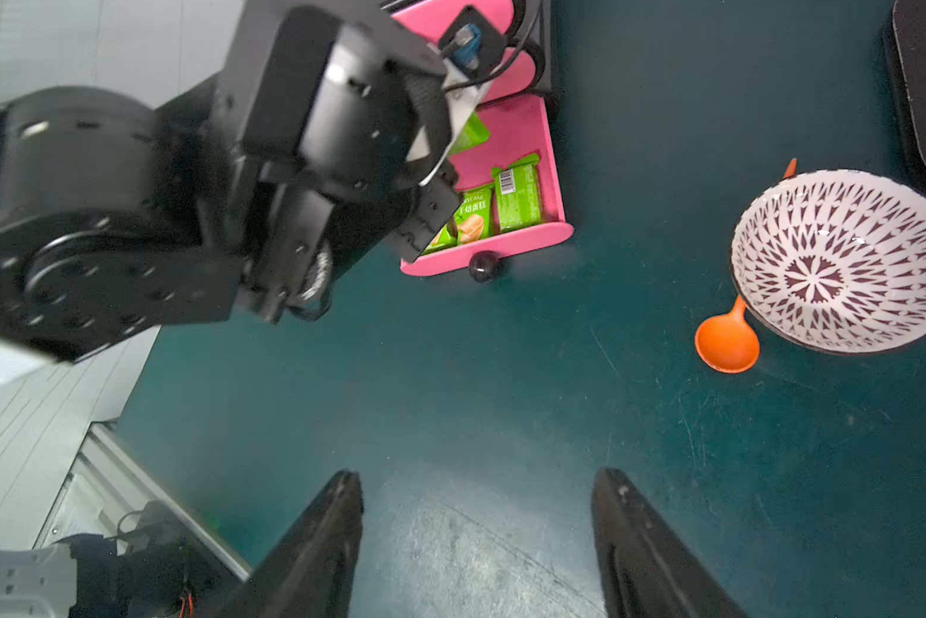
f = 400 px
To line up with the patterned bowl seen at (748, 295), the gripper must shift right.
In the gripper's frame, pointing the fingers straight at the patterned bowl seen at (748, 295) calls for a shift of 200 mm to the right and 52 mm down.
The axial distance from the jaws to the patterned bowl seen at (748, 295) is 186 mm.
